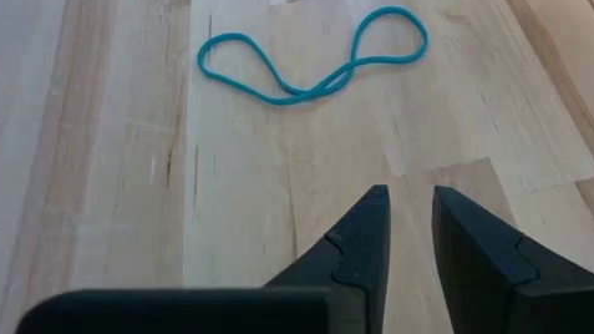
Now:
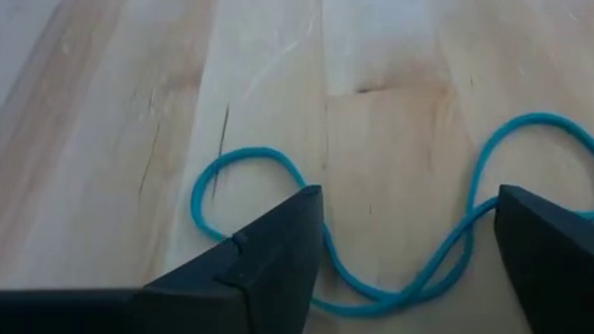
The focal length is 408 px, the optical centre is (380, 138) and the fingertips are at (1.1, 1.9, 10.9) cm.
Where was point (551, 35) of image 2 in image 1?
out of view
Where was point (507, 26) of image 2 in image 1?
out of view
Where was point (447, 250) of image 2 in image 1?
[336, 72]
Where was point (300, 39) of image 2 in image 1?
out of view
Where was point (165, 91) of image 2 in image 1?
[168, 8]
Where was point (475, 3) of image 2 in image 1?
out of view
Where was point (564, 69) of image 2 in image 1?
out of view
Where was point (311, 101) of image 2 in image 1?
[261, 8]
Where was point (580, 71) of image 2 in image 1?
out of view
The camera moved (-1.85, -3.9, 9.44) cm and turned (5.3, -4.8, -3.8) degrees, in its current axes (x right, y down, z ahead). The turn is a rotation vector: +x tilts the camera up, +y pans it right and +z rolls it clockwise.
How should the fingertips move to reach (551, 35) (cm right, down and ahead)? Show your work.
Match in image 1: out of view, so can't triangulate
Depth by eye: about 13.1 cm
Right of the camera = (x - centre x) * depth / focal length = (551 - 380) * 13.1 / 408 = 5.5 cm
Down from the camera = (y - centre y) * depth / focal length = (35 - 138) * 13.1 / 408 = -3.3 cm
Offset = (right, down, depth) - fingertips = (5.5, -3.3, 13.1) - (1.1, 1.9, 10.9) = (4.4, -5.2, 2.2) cm
Between the fingers? no
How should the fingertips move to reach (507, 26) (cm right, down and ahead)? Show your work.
Match in image 1: out of view, so can't triangulate
Depth by eye: about 13.5 cm
Right of the camera = (x - centre x) * depth / focal length = (507 - 380) * 13.5 / 408 = 4.2 cm
Down from the camera = (y - centre y) * depth / focal length = (26 - 138) * 13.5 / 408 = -3.7 cm
Offset = (right, down, depth) - fingertips = (4.2, -3.7, 13.5) - (1.1, 1.9, 10.9) = (3.1, -5.6, 2.6) cm
Between the fingers? no
